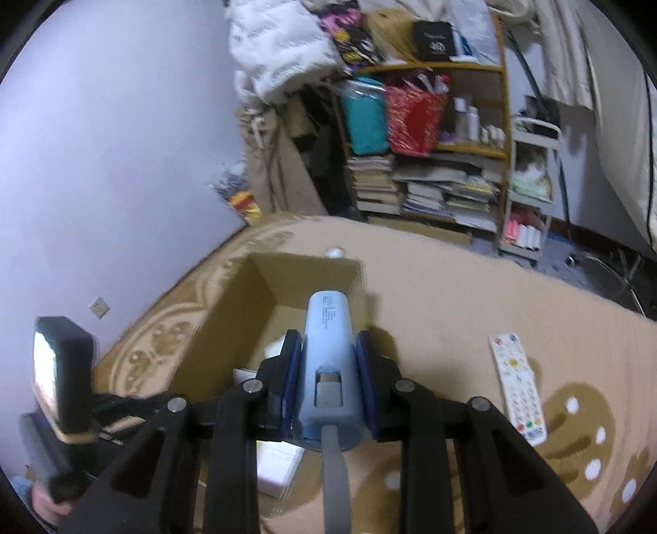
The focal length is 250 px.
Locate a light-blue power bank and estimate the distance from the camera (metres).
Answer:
(329, 366), 0.096 metres

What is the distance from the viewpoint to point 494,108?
690 millimetres

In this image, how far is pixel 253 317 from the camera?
0.312m

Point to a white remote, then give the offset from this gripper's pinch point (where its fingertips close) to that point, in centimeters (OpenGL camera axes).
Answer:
(518, 386), offset (20.4, -8.6, -6.5)

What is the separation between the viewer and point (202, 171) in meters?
1.073

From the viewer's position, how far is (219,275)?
19.46 inches

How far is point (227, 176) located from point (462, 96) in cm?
110.0

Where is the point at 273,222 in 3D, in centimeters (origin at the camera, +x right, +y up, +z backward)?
(-13.4, 12.5, -61.2)

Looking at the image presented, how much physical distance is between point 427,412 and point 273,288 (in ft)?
0.972

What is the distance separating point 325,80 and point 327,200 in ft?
1.962

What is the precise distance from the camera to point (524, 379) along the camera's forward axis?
0.197m

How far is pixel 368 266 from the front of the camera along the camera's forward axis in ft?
1.322

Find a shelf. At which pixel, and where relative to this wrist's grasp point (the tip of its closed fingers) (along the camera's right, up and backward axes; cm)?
[452,156], offset (47.9, 48.3, -68.3)

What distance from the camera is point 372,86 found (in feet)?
2.374

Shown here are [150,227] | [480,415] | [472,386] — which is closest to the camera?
[480,415]

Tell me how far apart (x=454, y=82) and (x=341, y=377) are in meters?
1.117

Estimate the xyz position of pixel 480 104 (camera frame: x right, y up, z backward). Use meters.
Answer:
(0.616, 0.678, -0.709)

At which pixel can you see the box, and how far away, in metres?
[230,312], 0.270 metres

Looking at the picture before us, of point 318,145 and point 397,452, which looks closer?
point 397,452

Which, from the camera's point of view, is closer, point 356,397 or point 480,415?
point 480,415

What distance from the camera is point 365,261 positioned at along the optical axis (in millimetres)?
414

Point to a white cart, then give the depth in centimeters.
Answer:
[530,197], 64.4 centimeters
